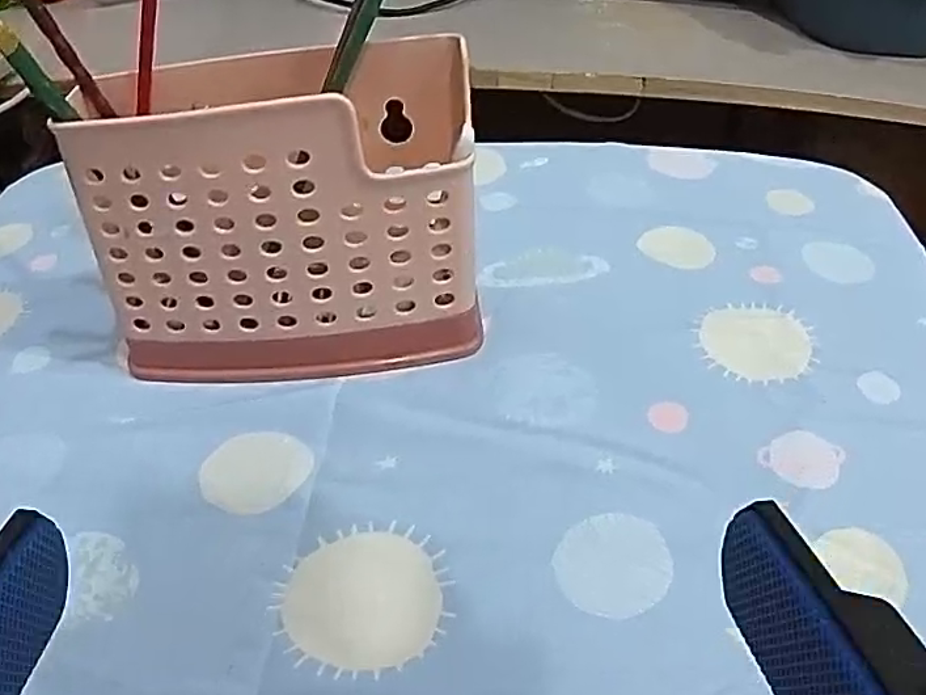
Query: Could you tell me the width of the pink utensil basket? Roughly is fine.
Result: 179 millimeters
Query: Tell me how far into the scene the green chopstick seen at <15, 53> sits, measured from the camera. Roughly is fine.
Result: 299 millimeters
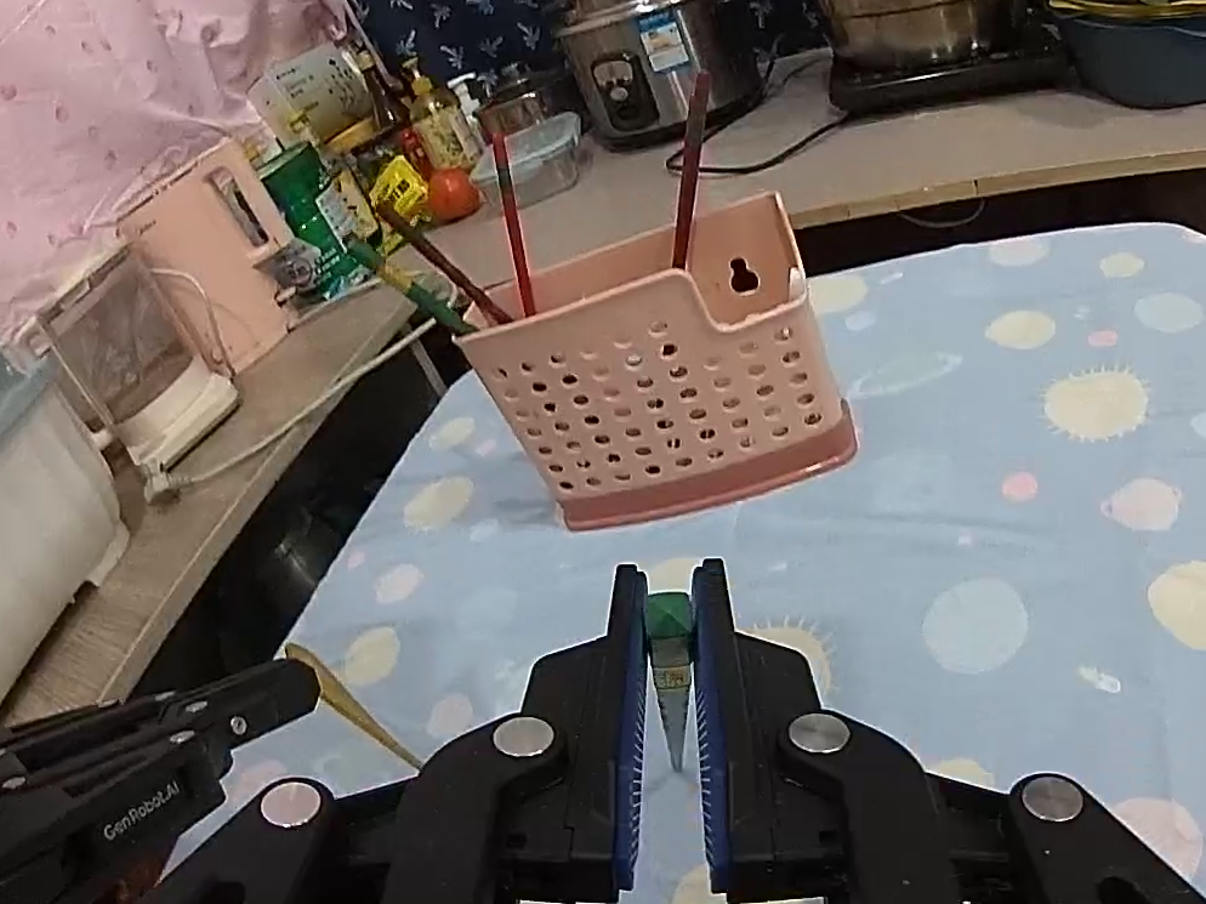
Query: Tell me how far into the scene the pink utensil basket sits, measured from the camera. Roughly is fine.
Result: 397 millimeters
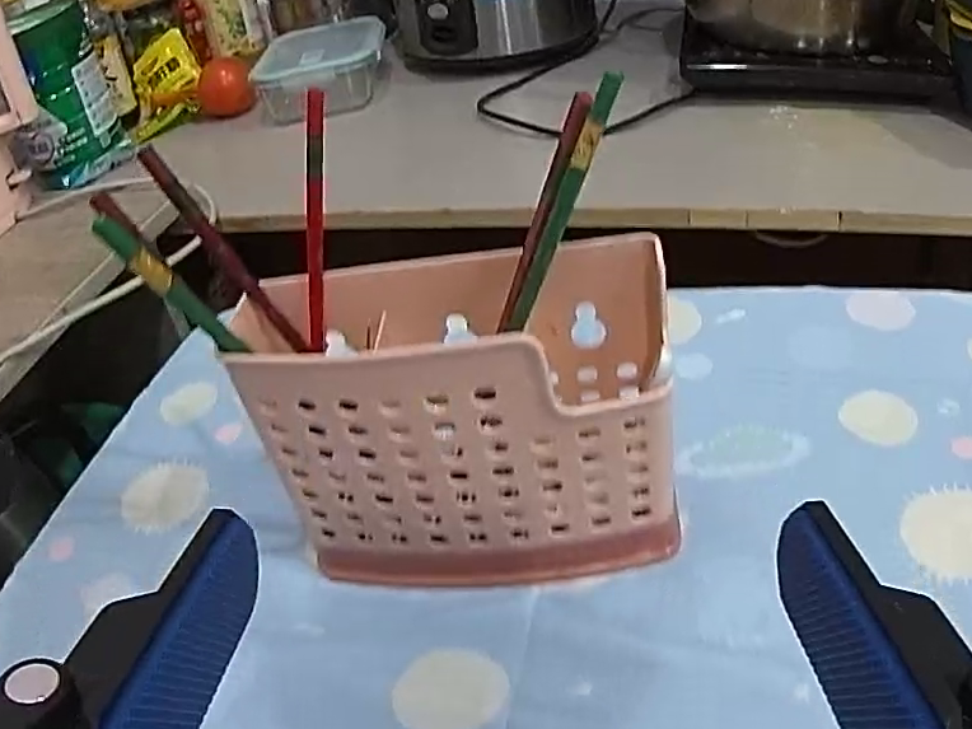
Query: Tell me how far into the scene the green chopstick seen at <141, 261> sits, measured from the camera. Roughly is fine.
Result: 272 millimeters
